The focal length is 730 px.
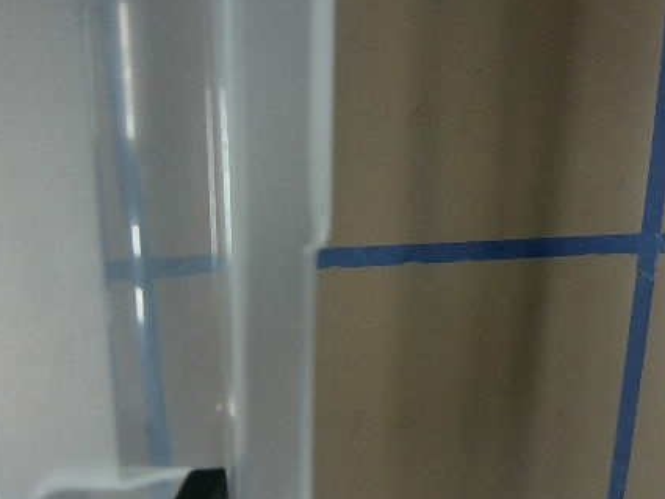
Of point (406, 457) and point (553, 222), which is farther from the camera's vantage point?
point (406, 457)

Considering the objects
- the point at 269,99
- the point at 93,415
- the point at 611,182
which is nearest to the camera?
the point at 269,99

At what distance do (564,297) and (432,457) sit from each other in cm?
10.6

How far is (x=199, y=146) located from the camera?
308 millimetres

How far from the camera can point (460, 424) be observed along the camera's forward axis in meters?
0.367

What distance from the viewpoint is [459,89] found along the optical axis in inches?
12.05

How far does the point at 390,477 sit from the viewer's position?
37.6cm

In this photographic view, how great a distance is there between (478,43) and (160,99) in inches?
5.24

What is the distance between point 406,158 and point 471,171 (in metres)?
0.030

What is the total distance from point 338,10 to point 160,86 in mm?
78

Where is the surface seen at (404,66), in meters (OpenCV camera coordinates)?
(0.030, -0.077, 0.301)

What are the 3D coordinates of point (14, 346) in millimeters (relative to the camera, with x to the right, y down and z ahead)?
(-139, 42, 335)

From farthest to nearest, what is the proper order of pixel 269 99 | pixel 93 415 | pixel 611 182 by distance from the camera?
pixel 93 415, pixel 611 182, pixel 269 99

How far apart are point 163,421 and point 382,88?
0.611 ft

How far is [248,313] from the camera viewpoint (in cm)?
33.7

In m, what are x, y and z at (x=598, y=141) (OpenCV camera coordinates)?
(0.120, -0.049, 0.317)

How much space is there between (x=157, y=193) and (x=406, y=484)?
0.194m

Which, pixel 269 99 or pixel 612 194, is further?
pixel 612 194

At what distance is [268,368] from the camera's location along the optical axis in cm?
34.9

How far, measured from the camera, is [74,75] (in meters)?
0.295

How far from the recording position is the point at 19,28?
28.7cm

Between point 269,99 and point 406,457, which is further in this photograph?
point 406,457

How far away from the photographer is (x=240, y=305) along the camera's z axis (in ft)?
1.101
